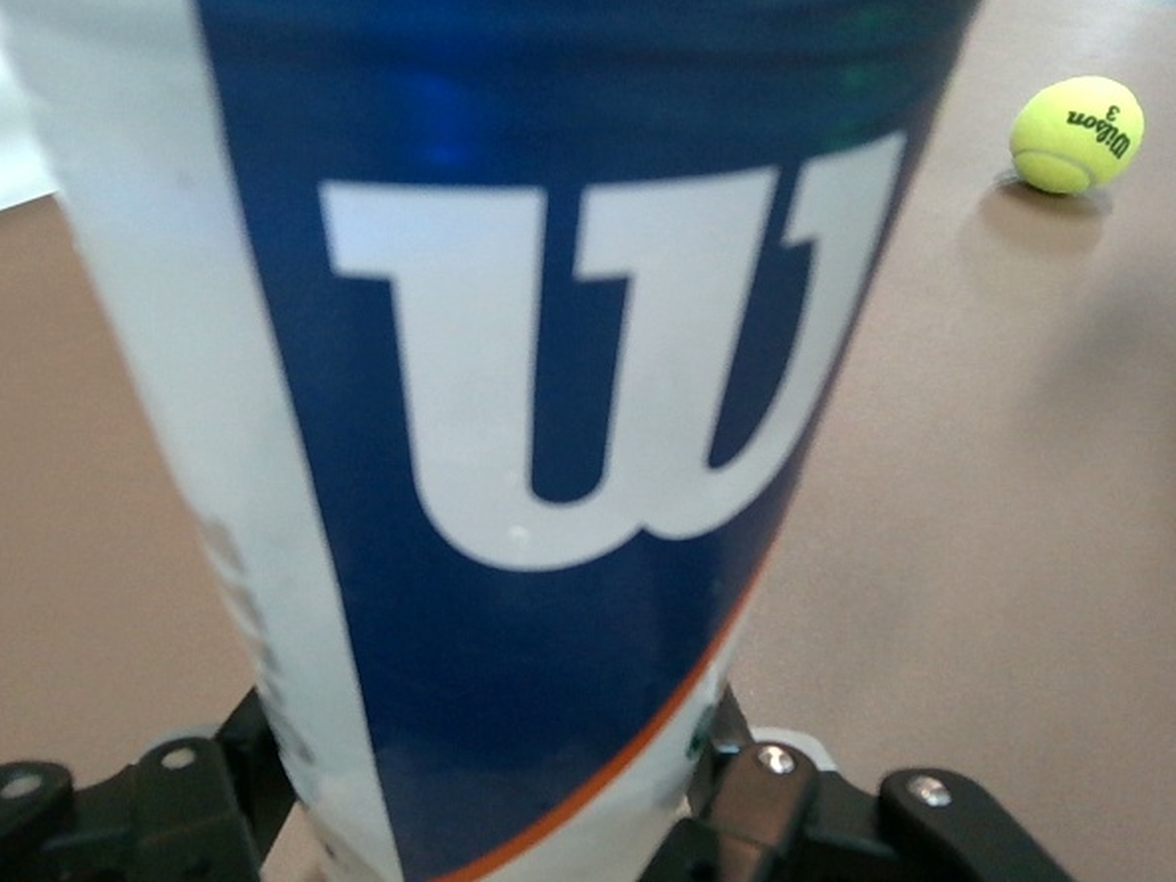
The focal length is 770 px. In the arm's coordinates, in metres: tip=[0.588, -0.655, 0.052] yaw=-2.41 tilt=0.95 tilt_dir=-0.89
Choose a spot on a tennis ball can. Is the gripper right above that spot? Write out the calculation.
Tennis ball can: at (481, 235)
Spot straight below the gripper: (497, 801)
Offset right in the picture ≈ -0.001 m
Offset up in the picture ≈ -0.033 m (measured in the arm's xy plane; from this camera angle, the point appears above the landing spot)
Picture right, in the arm's axes = (cos(yaw), sin(yaw)) = (cos(-2.41), sin(-2.41)) = (-0.744, -0.668)
Picture up, in the arm's axes = (-sin(yaw), cos(yaw)) = (0.668, -0.744)
Move = offset right × picture right + offset up × picture up = -0.001 × (-0.744, -0.668) + (-0.033) × (0.668, -0.744) = (-0.021, 0.025) m
New position = tip + move = (0.588, -0.655) + (-0.021, 0.025) = (0.567, -0.630) m
Length of the move = √((-0.021)² + 0.025²) = 0.033 m
Lined up (within 0.02 m)? 0.033 ≥ 0.02, so no
